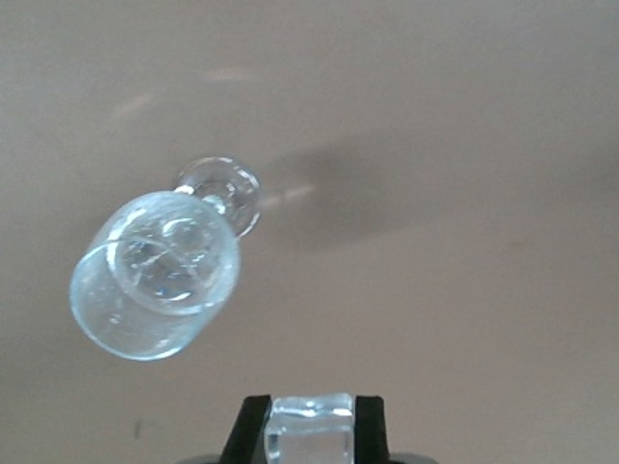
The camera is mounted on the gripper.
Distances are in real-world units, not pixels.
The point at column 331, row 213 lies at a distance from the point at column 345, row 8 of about 15.7 cm.
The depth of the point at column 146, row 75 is 44.9 cm.
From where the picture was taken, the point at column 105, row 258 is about 31.7 cm away.
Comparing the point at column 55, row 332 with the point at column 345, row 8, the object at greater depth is the point at column 55, row 332.
